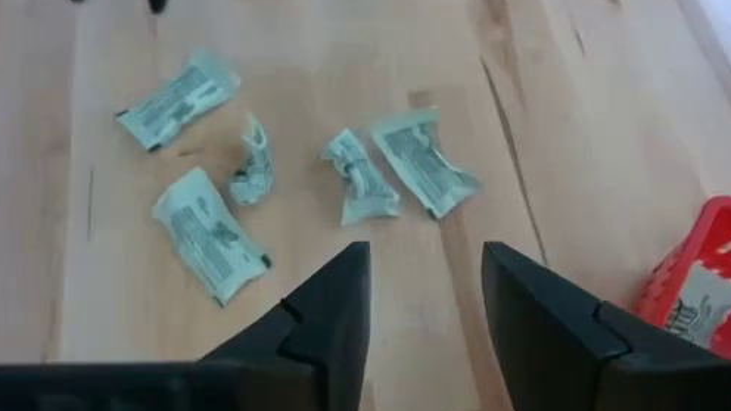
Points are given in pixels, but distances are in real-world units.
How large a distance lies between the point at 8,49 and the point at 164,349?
0.20m

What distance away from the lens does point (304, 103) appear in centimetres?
24.9

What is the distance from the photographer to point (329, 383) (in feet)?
0.21

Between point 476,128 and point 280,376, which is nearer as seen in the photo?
point 280,376

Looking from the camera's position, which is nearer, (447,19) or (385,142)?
(385,142)

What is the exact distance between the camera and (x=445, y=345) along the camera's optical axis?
20.7 centimetres

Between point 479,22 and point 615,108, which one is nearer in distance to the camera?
point 615,108

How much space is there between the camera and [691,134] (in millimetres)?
229

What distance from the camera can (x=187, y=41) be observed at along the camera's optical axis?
267 millimetres

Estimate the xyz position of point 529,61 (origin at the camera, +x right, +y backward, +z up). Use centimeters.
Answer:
(8.8, -24.9, 7.7)

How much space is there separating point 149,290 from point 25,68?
0.493ft

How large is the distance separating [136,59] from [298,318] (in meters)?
0.24

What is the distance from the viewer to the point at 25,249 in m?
0.23

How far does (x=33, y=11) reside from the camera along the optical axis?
281 millimetres

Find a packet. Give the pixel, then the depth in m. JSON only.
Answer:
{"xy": [688, 310], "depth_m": 0.190}

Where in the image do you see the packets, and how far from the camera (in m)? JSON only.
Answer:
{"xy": [361, 177], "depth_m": 0.223}

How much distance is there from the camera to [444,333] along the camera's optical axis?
20.9 cm

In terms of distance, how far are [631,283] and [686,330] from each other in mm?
28

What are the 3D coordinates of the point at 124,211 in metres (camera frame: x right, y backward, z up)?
(-0.115, -0.237, -0.003)
